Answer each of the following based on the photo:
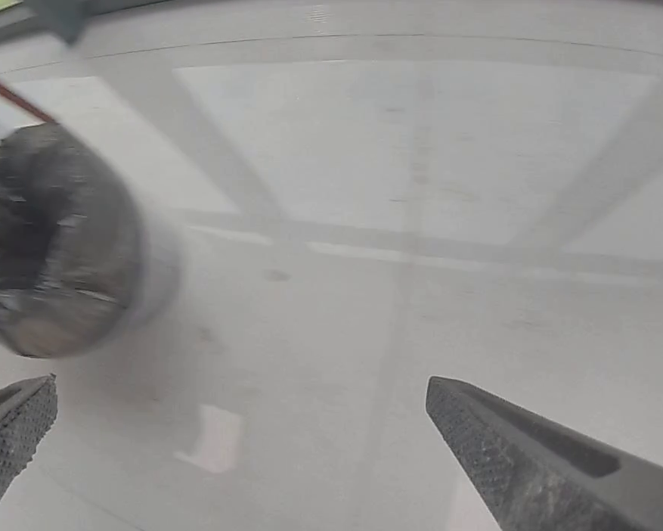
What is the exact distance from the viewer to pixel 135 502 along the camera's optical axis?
0.470 meters

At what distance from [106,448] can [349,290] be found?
41.4 centimetres

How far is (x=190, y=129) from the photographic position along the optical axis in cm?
58.7

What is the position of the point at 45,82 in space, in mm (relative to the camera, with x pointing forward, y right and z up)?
(695, -664, 417)

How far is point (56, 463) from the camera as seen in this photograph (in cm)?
49.6

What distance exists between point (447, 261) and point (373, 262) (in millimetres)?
90

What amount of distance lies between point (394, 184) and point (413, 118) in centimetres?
10.2

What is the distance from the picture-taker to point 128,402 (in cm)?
50.4

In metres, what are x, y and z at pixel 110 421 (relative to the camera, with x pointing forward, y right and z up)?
(0.502, -0.306, -0.239)

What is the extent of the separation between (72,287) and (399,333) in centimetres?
35.5

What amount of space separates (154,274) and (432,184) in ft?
1.224

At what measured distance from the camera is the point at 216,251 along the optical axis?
532mm

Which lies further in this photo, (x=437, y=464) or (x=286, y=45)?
(x=286, y=45)

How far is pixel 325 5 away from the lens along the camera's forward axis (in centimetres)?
59.2

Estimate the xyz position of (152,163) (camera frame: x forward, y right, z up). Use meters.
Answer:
(0.585, -0.293, 0.164)

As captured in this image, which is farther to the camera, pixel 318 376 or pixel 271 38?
pixel 271 38

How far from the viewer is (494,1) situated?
53.5cm

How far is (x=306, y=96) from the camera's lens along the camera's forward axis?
22.05 inches

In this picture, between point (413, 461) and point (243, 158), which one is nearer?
point (413, 461)

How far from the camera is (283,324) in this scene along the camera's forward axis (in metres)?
0.496

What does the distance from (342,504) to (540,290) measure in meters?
0.333
